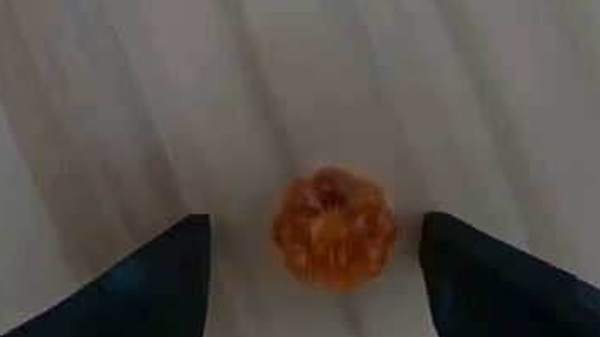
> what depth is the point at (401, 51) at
4.2 inches
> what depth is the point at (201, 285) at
4.1 inches
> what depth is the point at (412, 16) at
4.2 inches
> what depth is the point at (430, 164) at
4.3 inches
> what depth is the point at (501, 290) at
3.2 inches
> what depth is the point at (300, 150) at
4.3 inches
